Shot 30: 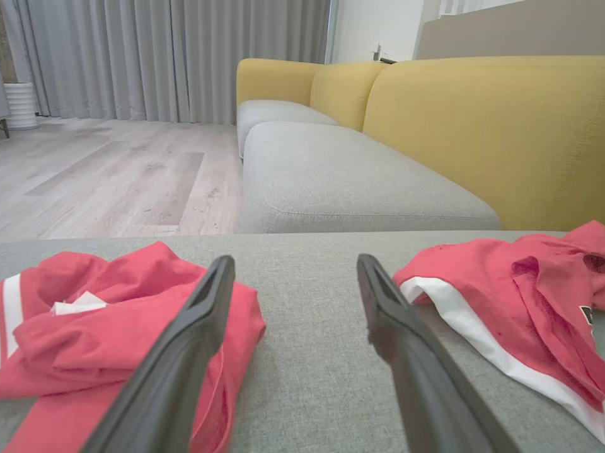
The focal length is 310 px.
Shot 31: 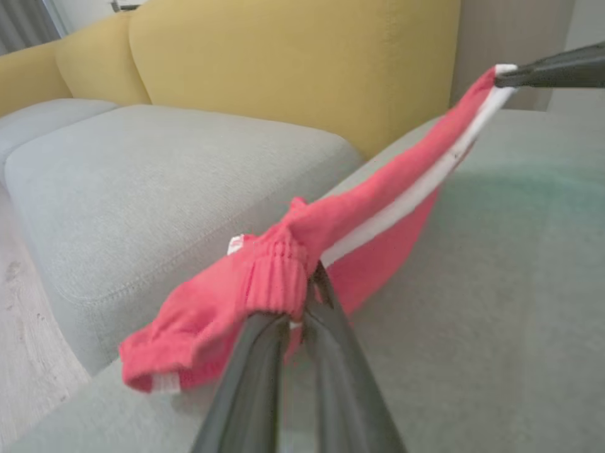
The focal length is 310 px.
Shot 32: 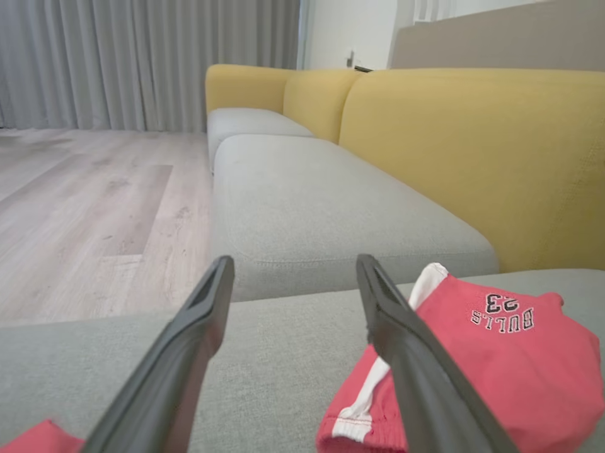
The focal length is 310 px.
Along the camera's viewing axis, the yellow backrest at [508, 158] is two feet out.
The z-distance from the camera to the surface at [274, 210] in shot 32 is two feet.
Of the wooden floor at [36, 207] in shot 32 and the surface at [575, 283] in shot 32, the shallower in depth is the surface at [575, 283] in shot 32.
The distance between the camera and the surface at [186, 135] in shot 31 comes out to two feet.
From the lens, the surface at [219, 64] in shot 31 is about three feet away.
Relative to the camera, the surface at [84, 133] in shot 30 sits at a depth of eight feet.
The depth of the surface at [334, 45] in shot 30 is ten feet.
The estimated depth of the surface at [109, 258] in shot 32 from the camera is three feet.
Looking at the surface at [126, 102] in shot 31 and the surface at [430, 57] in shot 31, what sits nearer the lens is the surface at [430, 57] in shot 31.
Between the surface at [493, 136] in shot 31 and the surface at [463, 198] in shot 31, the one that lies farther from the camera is the surface at [493, 136] in shot 31.
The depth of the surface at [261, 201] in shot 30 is two feet.
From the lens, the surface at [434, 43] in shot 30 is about five feet away.
